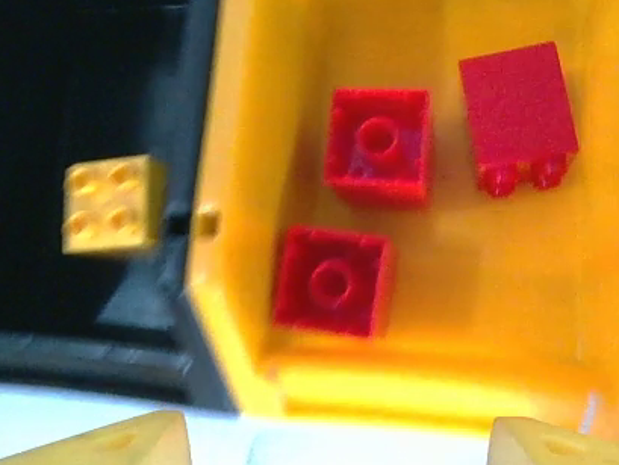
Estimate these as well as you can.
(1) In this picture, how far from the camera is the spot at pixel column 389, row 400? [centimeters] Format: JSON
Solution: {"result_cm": 18.0}
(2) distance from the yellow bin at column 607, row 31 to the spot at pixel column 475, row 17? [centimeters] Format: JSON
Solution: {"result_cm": 6.6}
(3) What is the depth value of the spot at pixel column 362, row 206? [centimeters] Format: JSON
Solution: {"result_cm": 22.1}
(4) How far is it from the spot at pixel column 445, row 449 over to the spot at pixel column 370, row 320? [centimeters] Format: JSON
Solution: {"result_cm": 6.5}
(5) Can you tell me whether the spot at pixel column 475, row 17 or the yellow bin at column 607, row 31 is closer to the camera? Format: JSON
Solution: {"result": "yellow bin at column 607, row 31"}
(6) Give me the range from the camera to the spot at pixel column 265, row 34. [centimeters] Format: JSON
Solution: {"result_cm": 18.0}
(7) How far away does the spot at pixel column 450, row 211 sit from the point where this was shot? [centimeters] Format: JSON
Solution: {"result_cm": 22.0}
